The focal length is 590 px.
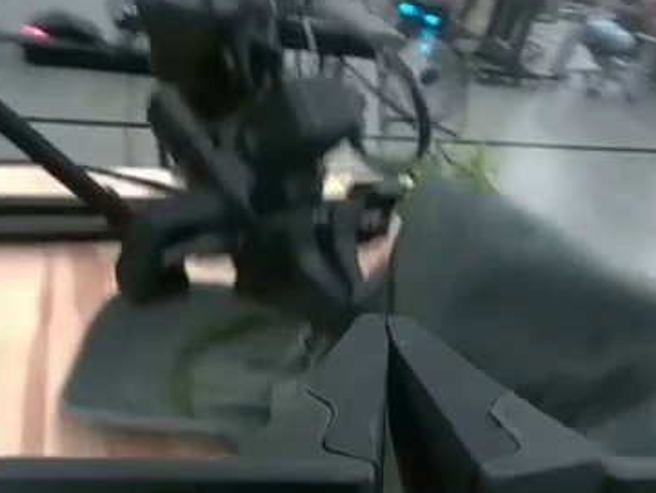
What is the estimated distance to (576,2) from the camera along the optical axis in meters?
4.58

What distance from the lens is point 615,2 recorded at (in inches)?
177.74

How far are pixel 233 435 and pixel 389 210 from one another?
9.14 inches

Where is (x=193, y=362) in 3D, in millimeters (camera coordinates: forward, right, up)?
(526, -119, -103)

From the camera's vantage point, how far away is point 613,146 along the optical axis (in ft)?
13.02

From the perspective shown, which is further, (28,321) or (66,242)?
(66,242)

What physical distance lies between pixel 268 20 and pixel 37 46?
2.903 feet

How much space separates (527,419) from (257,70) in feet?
0.97

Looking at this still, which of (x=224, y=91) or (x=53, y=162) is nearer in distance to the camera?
(x=224, y=91)

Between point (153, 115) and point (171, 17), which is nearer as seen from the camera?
point (171, 17)

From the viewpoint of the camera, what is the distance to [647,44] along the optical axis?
15.065ft

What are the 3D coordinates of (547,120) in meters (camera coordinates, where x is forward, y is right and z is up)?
(4.130, 1.548, 0.885)

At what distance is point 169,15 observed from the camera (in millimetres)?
289

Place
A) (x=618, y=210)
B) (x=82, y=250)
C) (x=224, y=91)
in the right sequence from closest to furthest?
(x=224, y=91)
(x=82, y=250)
(x=618, y=210)

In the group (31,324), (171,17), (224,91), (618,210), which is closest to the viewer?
(171,17)

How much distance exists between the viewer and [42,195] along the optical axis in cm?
68.4

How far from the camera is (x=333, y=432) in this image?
64 millimetres

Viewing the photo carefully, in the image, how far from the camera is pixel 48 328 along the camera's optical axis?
0.54m

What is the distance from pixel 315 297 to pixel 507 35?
4.71 meters

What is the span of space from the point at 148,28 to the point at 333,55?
963 millimetres

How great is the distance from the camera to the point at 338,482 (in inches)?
1.40

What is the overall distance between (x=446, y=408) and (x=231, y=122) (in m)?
0.28

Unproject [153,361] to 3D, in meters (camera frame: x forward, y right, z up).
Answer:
(0.519, -0.153, -0.100)
